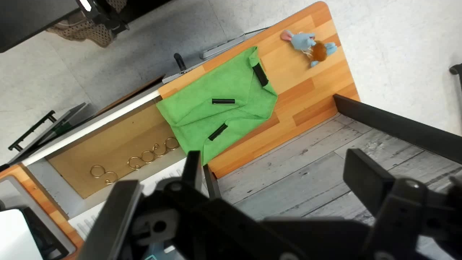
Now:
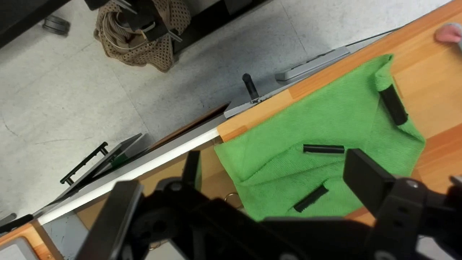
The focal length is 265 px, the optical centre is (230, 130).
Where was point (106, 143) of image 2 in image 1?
[53, 112]
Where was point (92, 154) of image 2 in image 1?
[40, 121]
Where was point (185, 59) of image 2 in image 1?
[123, 36]
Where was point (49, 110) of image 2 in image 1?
out of view
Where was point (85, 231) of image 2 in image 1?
[56, 174]
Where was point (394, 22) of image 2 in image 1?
[289, 14]
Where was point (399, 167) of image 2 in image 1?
[265, 110]
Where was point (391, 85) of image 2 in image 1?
[258, 63]
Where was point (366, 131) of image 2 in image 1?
[246, 90]
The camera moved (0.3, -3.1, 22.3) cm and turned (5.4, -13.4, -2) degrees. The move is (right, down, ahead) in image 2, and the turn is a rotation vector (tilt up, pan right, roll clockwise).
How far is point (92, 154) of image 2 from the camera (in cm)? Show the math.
Same point in image 1: (40, 121)
Lens distortion: small
Corrected for the turn = (40, 121) rotated by (-5.4, 13.4, 2) degrees = (122, 141)
Parallax in x = 122 - 92 = 30 px
Pixels from centre = 122 - 230 = -108 px
Depth = (focal length * move right - pixels from centre * move ahead) / parallax = (265 * 0.3 - (-108) * 22.3) / 30 = (79.5 - (-2408.4)) / 30 = 2487.9 / 30 = 82.9 cm
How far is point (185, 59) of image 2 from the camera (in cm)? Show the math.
Same point in image 1: (123, 36)
Lens distortion: small
Corrected for the turn = (123, 36) rotated by (-5.4, 13.4, 2) degrees = (194, 66)
Parallax in x = 194 - 185 = 9 px, too small to triangulate
Estimated depth: about 91.9 cm
